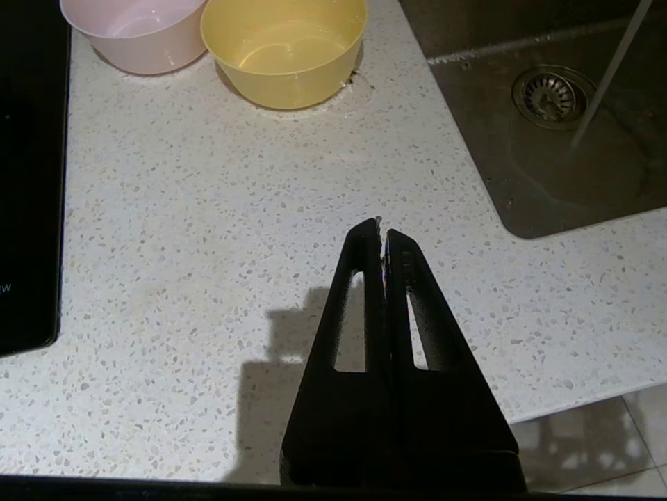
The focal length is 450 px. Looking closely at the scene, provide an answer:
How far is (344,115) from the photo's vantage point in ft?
1.146

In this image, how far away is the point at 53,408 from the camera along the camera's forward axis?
0.260 m

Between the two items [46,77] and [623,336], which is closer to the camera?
[623,336]

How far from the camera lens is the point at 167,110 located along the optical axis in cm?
35.9

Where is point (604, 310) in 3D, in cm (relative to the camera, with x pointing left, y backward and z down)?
(-16.3, -27.0, 3.6)

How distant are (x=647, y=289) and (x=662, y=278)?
0.52 inches

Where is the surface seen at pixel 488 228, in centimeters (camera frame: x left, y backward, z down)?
(-10.3, -29.9, -1.4)

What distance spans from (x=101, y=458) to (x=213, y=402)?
2.64 inches

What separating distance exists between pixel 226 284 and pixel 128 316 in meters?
0.064

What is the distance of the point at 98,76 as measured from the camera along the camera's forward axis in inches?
14.93

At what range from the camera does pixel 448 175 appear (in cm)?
32.0

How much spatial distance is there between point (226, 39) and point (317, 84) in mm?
92

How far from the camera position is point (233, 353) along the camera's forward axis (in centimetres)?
27.0

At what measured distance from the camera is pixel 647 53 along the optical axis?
1.992 ft

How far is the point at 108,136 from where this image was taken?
0.349 meters

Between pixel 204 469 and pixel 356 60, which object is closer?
pixel 204 469

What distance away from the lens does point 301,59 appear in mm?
380

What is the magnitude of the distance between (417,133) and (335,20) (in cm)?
12.1

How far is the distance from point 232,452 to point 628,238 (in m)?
0.278

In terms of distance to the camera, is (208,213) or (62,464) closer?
(62,464)

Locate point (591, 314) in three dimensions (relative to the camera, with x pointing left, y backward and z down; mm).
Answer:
(-155, -269, 38)
